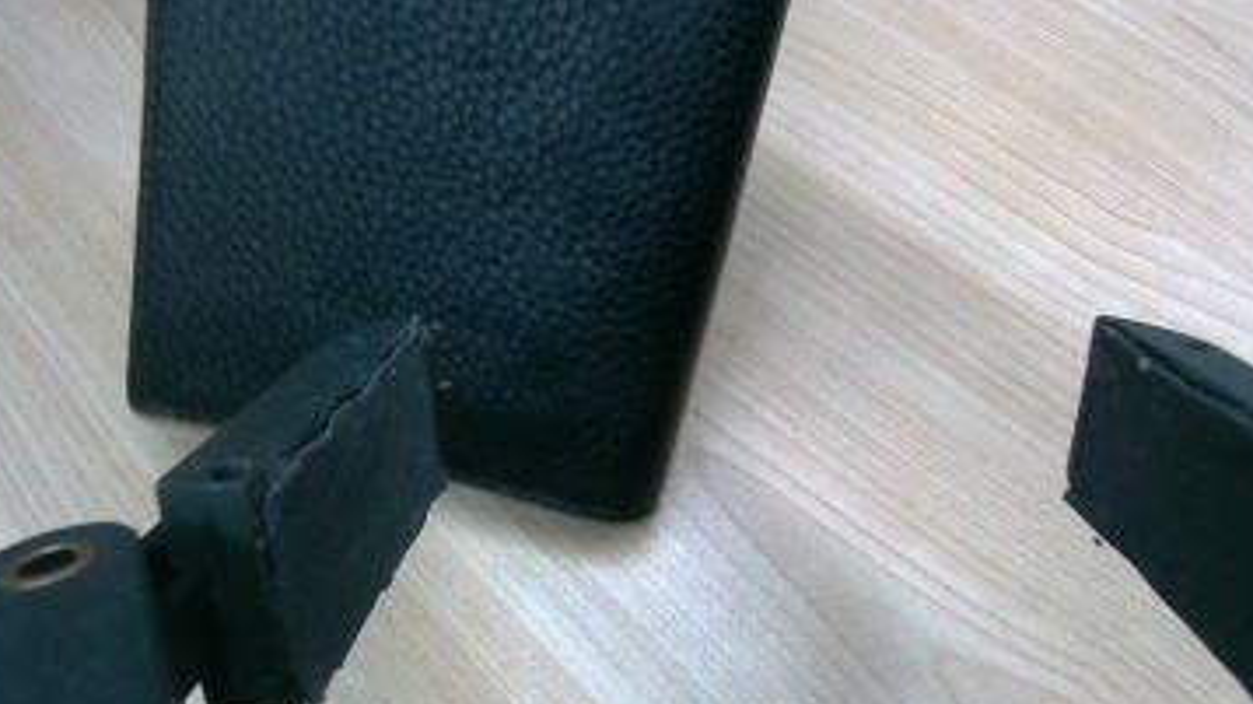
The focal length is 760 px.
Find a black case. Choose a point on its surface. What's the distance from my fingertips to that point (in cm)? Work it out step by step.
Where the fingertips would meet: at (748, 345), depth ≈ 11.2 cm
Black case: at (460, 57), depth ≈ 13.3 cm
Forward = object depth − fingertip depth = 13.3 − 11.2 = 2.1 cm
Right of the fingertips ≈ -4.9 cm
Down from the fingertips ≈ -4.9 cm
Straight-line distance = √(forward² + right² + down²) = √(2.1² + (-4.9)² + (-4.9)²) = 7.2 cm
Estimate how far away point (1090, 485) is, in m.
0.090
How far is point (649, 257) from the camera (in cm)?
13.8
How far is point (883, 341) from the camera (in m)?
0.179
